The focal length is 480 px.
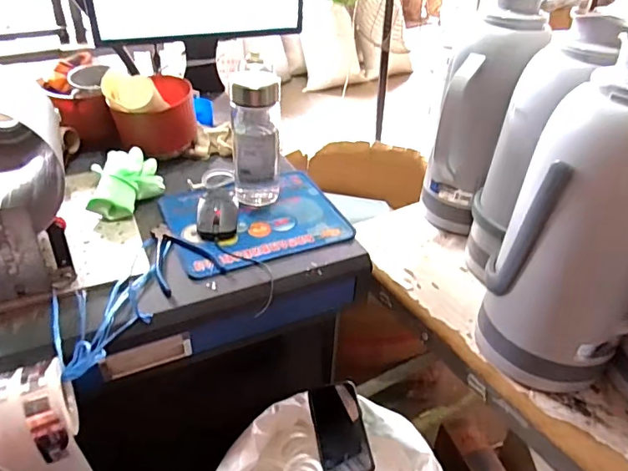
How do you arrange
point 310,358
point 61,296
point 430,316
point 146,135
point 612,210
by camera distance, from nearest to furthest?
point 612,210, point 61,296, point 430,316, point 146,135, point 310,358

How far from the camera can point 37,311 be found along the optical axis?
1.876ft

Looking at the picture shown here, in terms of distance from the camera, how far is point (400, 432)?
772 millimetres

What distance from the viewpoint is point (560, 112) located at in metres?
0.497

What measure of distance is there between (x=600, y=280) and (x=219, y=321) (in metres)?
0.453

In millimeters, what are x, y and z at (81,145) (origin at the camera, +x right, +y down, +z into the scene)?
(-427, -165, 882)

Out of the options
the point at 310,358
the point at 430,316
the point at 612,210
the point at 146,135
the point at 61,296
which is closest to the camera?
the point at 612,210

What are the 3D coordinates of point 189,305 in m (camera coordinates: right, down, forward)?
(-0.156, 0.088, 0.602)

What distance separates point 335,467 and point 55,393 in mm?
457

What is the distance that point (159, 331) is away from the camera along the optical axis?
1.948ft

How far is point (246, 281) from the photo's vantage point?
0.637m

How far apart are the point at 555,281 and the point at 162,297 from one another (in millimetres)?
466

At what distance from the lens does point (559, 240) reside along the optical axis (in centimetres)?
50.4

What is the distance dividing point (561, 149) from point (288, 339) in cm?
61.3

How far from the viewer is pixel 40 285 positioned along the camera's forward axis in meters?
0.580

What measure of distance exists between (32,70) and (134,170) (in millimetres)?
307

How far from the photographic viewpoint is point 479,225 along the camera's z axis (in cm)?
75.9

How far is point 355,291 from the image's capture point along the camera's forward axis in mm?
714

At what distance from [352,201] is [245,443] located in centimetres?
94.7

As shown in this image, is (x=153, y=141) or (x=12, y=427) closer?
(x=12, y=427)

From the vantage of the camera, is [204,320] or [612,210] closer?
[612,210]

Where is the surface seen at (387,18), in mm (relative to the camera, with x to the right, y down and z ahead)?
(289, -846, 1873)

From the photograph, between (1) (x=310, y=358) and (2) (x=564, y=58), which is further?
(1) (x=310, y=358)
